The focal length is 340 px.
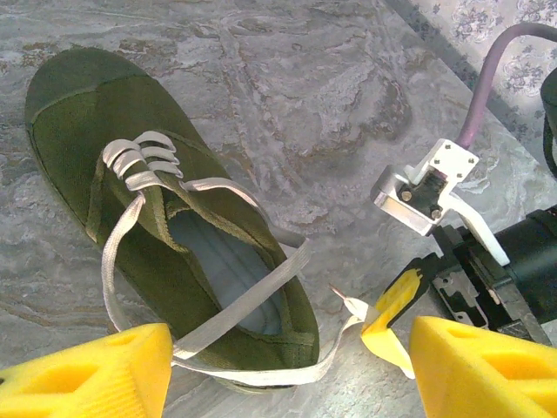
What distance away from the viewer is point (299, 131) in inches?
13.07

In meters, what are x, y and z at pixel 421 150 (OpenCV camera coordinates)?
(0.160, -0.068, 0.393)

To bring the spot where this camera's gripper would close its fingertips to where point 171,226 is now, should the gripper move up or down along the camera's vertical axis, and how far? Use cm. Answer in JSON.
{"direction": "up", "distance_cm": 2.5}

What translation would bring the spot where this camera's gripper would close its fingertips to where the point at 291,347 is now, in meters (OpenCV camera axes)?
(0.004, 0.039, 0.091)

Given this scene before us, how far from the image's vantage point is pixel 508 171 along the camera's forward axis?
44.4 centimetres

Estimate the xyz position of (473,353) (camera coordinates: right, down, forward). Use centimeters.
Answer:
(3.9, 2.9, 6.9)

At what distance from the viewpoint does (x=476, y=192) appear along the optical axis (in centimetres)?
39.8

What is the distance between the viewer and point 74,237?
0.713 feet

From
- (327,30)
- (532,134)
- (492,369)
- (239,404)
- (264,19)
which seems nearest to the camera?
(492,369)

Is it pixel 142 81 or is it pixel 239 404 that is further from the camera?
pixel 142 81

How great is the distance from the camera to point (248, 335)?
198 millimetres

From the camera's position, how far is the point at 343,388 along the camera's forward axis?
0.241 meters

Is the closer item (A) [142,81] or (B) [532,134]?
(A) [142,81]

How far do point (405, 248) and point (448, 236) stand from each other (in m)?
0.089

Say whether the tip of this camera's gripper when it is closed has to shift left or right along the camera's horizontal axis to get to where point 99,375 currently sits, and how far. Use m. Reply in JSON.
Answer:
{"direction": "left", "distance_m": 0.037}

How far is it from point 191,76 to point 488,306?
292mm

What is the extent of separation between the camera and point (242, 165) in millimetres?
290

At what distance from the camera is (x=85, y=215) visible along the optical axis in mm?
192

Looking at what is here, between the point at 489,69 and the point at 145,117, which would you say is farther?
the point at 145,117

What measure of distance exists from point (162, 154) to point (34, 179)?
0.101m

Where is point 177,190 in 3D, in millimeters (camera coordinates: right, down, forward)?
(-55, -10, 178)

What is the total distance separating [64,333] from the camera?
194mm

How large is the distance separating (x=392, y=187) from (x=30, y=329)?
22.0 cm

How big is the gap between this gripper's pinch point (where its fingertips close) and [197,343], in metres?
0.104

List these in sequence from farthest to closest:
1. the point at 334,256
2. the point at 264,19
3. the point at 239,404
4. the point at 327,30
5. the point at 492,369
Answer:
the point at 327,30 > the point at 264,19 > the point at 334,256 > the point at 239,404 > the point at 492,369

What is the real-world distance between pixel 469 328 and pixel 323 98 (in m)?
0.320

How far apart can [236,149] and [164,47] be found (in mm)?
121
